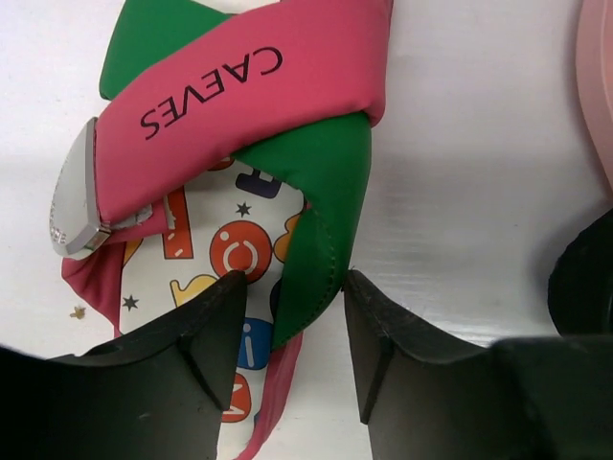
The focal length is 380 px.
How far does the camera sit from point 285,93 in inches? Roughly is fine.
4 inches
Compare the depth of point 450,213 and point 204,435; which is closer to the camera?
Point 204,435
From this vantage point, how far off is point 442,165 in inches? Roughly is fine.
7 inches
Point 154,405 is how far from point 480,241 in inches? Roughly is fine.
6 inches
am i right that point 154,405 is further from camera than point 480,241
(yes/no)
No
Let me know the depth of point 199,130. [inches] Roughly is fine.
4 inches
